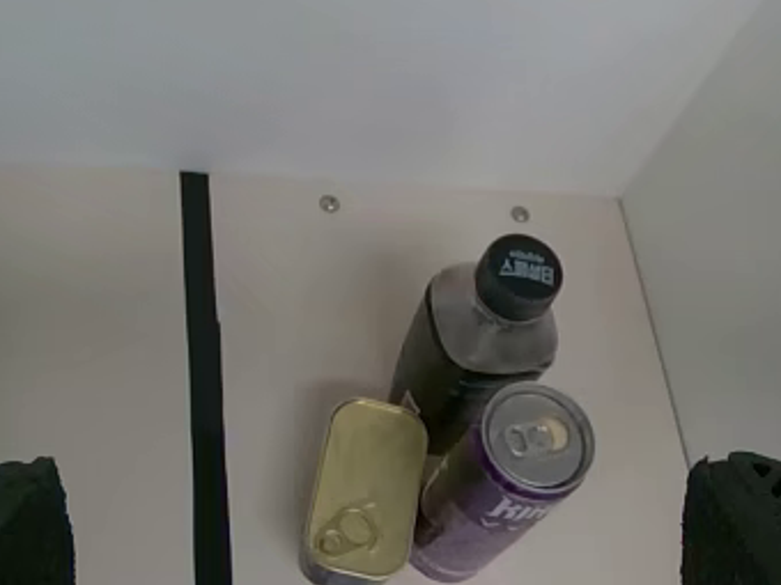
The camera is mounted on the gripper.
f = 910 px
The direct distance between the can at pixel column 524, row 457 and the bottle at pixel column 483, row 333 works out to 3.0 in.
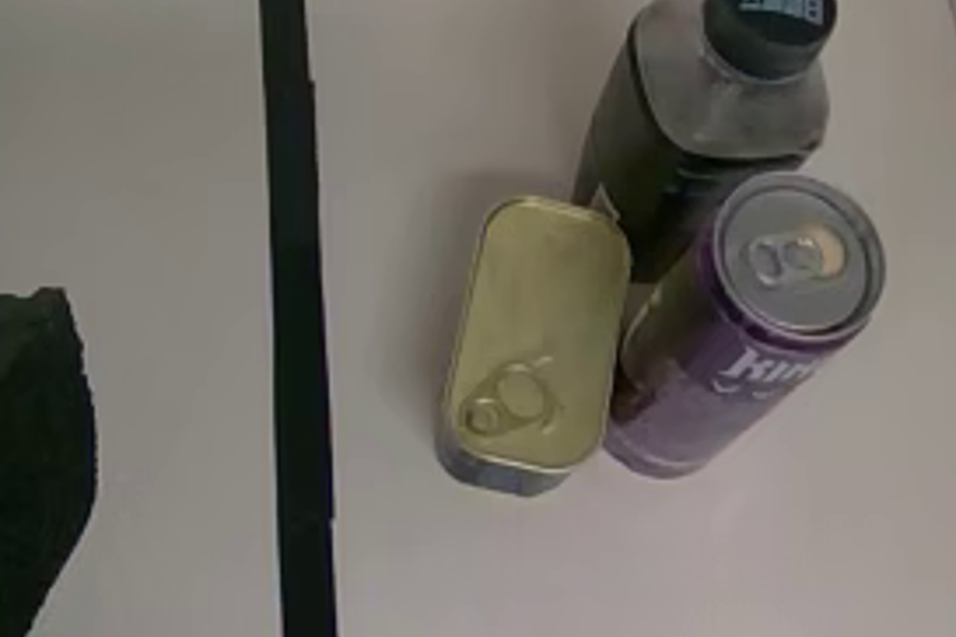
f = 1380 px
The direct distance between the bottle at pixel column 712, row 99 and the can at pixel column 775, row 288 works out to 3.0 in.
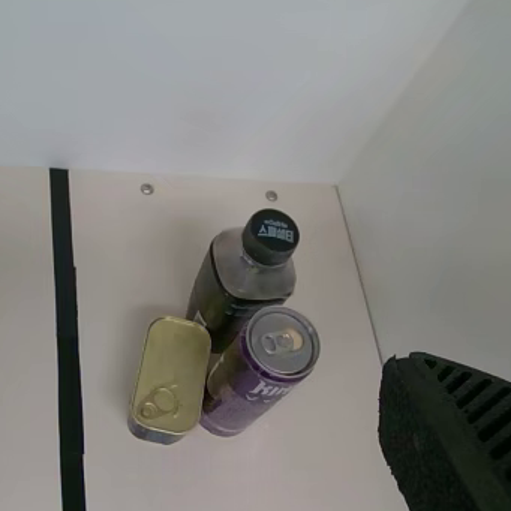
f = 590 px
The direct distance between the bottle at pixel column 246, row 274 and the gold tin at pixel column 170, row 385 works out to 4.4 in.
